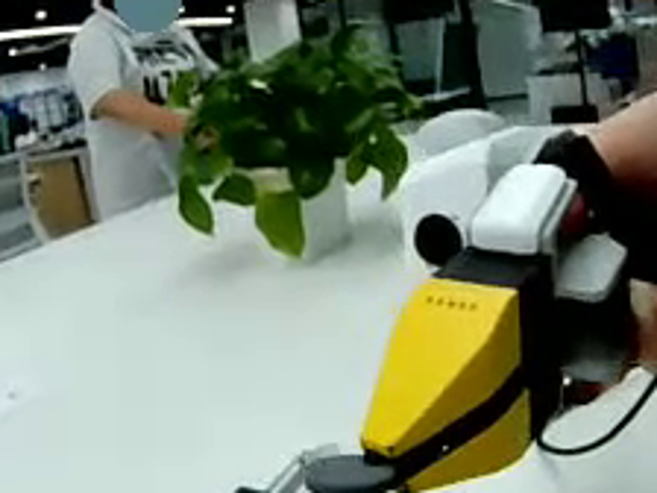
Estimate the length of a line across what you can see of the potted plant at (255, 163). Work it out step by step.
True span ≈ 28.8 cm
Edges: (181, 185), (390, 125)
Span in pixels = √((390 - 181)² + (185 - 125)²) = 217 px
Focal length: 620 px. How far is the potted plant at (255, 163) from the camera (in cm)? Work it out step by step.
Distance from the camera = focal length · true span / span in pixels = 620 · 28.8 / 217 = 82.3 cm
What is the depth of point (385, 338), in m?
0.566
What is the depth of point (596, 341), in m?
0.169
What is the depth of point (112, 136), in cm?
159.7
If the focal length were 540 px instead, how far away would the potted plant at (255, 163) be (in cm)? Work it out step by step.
Distance from the camera = focal length · true span / span in pixels = 540 · 28.8 / 217 = 71.7 cm
